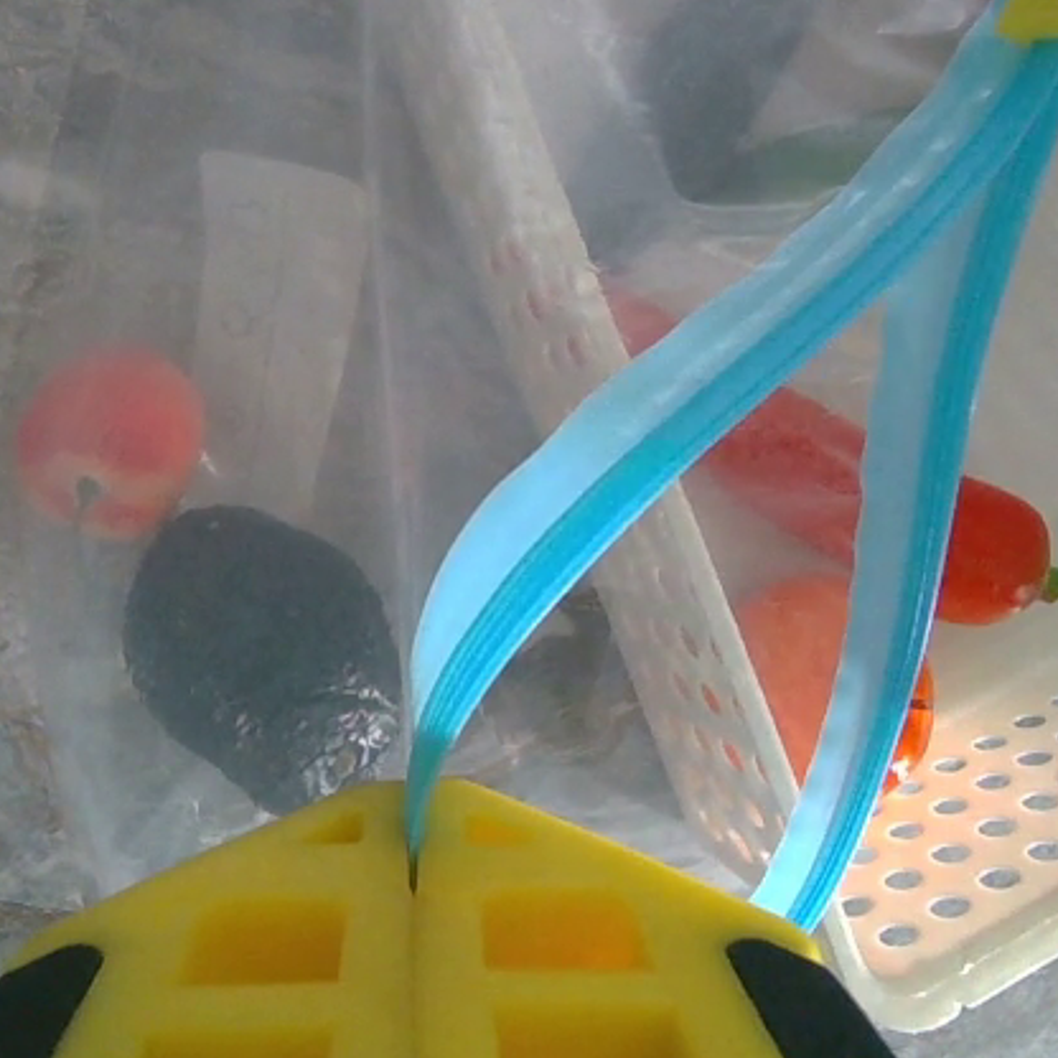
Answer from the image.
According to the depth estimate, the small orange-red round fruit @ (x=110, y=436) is 10 inches from the camera.
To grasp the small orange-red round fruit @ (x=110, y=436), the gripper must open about 2 inches.
